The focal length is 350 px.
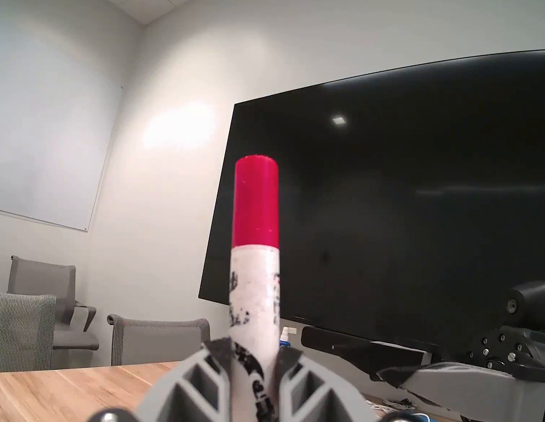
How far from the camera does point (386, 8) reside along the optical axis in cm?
155.6

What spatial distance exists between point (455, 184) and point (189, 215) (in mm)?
1323

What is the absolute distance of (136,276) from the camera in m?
2.070

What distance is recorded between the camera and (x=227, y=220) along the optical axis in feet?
5.104

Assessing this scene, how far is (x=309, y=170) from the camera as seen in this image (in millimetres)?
1376

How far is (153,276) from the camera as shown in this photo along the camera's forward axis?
77.42 inches

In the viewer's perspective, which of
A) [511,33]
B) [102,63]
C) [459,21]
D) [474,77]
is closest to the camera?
[474,77]

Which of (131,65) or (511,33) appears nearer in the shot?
(511,33)

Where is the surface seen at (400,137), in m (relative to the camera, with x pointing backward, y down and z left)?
(-1.206, -0.255, -0.433)

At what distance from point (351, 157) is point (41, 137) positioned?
6.966 ft

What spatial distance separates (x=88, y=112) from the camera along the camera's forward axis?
2.551 m

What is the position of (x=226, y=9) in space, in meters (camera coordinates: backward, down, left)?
(-2.260, -1.303, 0.285)

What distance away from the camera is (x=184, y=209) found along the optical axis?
6.429 ft

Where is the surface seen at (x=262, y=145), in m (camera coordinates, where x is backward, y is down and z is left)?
(-1.555, -0.292, 0.042)

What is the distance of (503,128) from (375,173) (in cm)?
40.7

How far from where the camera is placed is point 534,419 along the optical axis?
0.497 ft

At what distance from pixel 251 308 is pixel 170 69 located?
102.93 inches

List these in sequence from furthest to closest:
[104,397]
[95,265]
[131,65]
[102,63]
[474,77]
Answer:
1. [131,65]
2. [102,63]
3. [95,265]
4. [474,77]
5. [104,397]

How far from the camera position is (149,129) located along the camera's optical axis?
238.4 cm

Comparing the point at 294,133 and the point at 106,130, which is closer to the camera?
the point at 294,133

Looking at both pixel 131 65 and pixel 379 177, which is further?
pixel 131 65

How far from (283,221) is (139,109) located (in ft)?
5.630

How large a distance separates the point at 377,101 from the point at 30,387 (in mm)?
1354
